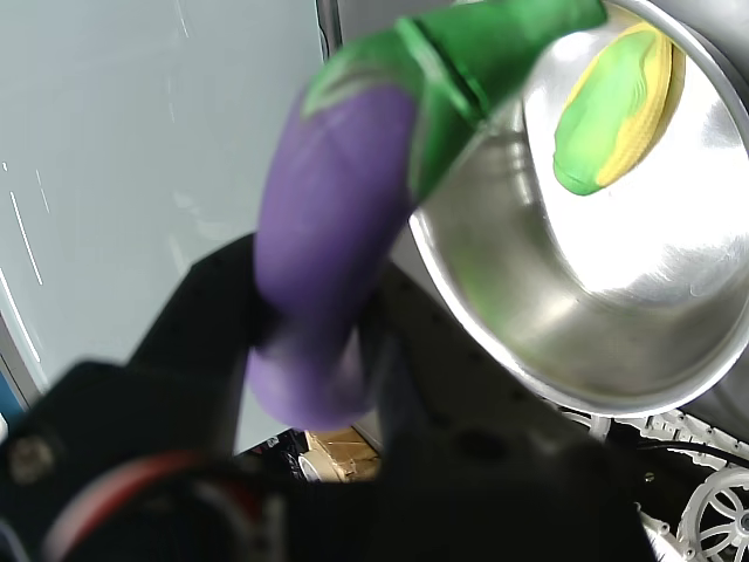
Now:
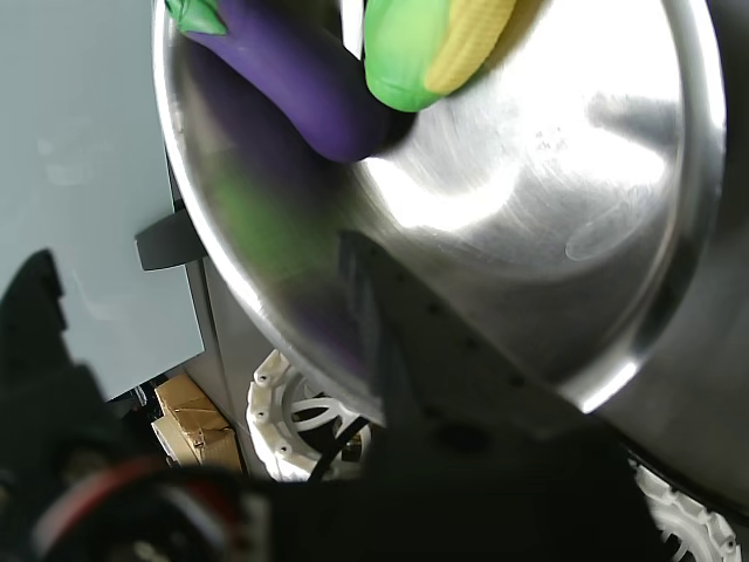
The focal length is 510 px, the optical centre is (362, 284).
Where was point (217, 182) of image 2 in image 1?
[447, 250]
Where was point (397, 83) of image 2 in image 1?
[577, 177]
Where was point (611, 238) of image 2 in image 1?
[719, 280]
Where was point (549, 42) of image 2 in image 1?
[676, 145]
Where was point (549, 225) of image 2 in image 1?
[679, 273]
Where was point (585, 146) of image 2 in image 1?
[701, 218]
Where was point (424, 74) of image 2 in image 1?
[596, 173]
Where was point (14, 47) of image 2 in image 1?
[190, 115]
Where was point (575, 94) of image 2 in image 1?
[693, 182]
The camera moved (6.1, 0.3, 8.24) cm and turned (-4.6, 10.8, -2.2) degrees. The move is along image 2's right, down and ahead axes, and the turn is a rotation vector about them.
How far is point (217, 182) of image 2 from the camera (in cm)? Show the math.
In image 1: (447, 250)
Lens distortion: too large to triangulate
Depth by eye ≈ 21.8 cm
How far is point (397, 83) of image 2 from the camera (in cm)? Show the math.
In image 1: (577, 177)
Lens distortion: too large to triangulate
Depth by eye ≈ 18.1 cm
